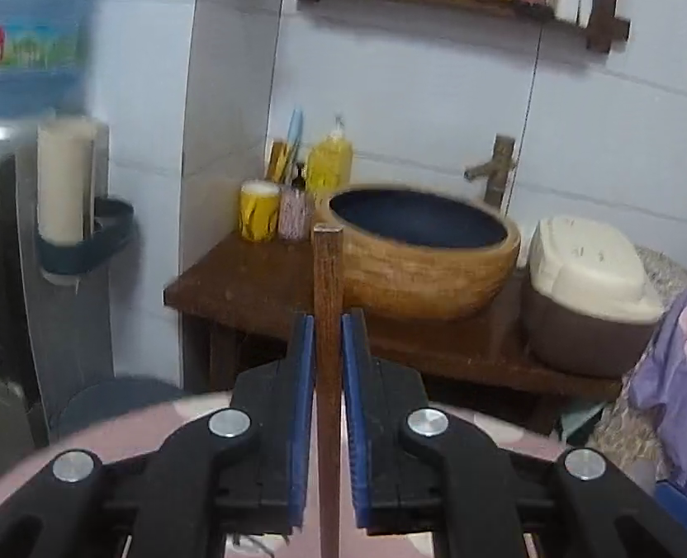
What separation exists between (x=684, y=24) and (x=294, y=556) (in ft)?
4.068

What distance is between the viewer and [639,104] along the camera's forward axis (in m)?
0.961

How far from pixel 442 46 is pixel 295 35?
0.341 meters

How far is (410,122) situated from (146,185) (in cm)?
59.3

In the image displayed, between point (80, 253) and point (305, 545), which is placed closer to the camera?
point (305, 545)

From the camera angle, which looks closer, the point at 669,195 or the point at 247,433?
the point at 247,433

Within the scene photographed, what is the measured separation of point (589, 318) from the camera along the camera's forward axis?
67.3 centimetres

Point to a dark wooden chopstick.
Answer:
[327, 434]

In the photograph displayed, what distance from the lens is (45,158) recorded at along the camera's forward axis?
606mm

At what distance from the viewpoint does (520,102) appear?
1.023 metres

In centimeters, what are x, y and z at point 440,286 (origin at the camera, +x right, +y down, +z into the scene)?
(15.0, 1.4, 77.7)

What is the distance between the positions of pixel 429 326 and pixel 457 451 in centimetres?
77.6

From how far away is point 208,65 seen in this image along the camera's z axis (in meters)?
0.796

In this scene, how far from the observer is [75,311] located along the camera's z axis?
0.847m

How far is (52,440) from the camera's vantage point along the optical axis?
0.819 metres

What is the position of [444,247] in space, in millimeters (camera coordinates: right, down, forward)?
(212, -64, 1048)

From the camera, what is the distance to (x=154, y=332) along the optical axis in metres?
0.971

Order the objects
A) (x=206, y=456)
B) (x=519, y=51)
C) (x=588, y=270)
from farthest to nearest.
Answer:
(x=519, y=51) → (x=588, y=270) → (x=206, y=456)
